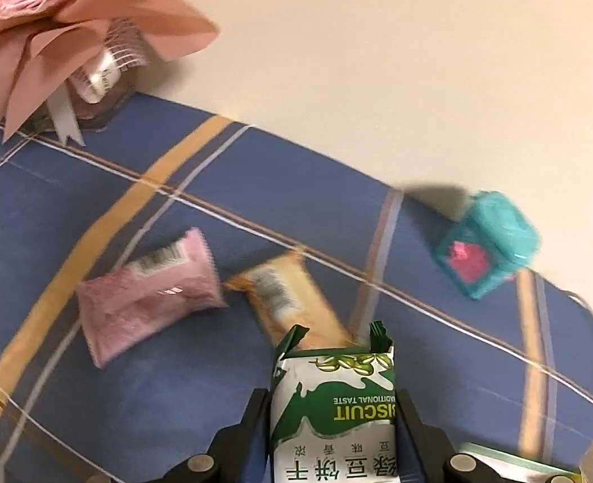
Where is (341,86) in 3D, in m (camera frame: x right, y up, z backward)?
(0.044, 0.171, -0.350)

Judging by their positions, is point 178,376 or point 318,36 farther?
point 318,36

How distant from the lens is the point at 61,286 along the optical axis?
0.224 metres

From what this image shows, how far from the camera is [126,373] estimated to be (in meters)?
0.200

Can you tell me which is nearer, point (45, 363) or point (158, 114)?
point (45, 363)

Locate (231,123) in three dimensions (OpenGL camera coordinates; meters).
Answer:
(-0.080, 0.147, -0.403)

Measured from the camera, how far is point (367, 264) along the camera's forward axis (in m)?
0.313

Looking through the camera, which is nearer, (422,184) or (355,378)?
(355,378)

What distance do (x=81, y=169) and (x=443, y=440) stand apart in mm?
371

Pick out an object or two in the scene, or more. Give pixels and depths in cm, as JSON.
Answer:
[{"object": "blue tablecloth", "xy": [46, 238], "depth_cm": 24.5}, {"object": "green biscuit pack", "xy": [337, 447], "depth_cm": 8.6}]

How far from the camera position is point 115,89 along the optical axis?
35.1cm

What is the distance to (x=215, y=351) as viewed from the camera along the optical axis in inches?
8.93

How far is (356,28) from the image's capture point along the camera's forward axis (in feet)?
0.996

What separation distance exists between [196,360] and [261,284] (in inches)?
2.72

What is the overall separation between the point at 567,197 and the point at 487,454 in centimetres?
31.5

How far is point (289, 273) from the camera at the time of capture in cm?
23.6

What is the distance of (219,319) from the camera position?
24.3 cm
